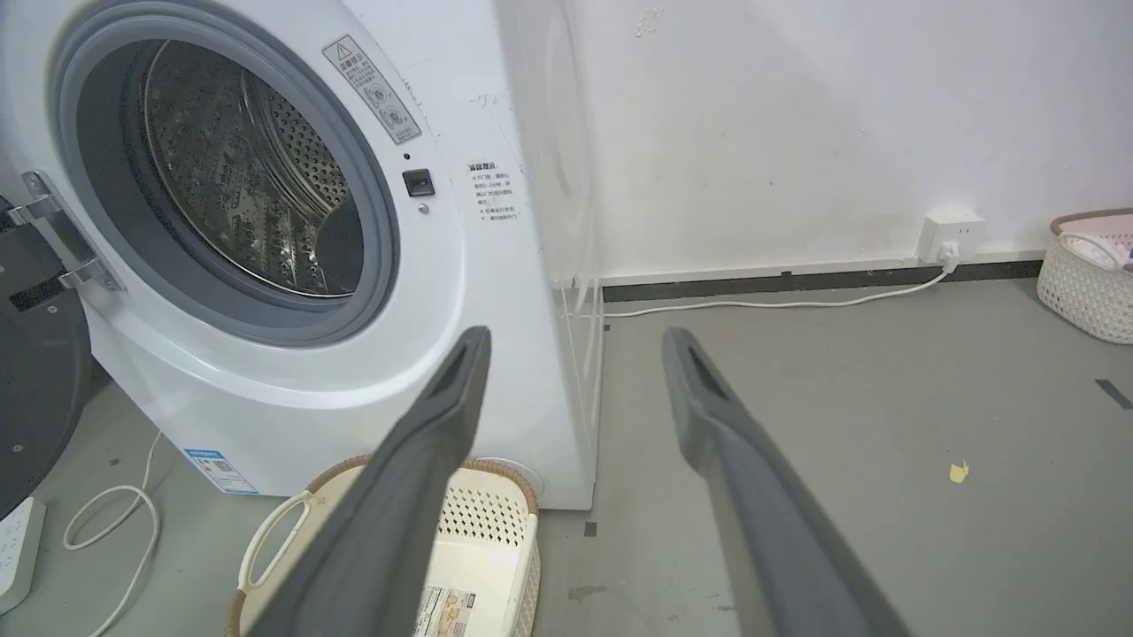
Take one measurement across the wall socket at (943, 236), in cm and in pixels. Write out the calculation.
Actual span ~ 11.9 cm
Edge pixels: (920, 236), (986, 236)
Apparent span = 986 - 920 = 66 px
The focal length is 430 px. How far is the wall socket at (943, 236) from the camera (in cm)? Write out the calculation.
Distance = focal length * actual span / apparent span = 430 * 11.9 / 66 = 77.5 cm
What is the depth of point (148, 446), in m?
0.847
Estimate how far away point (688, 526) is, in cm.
57.0
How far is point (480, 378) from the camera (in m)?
0.097
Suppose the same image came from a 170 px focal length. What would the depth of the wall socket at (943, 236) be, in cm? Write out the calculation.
Distance = focal length * actual span / apparent span = 170 * 11.9 / 66 = 30.7 cm
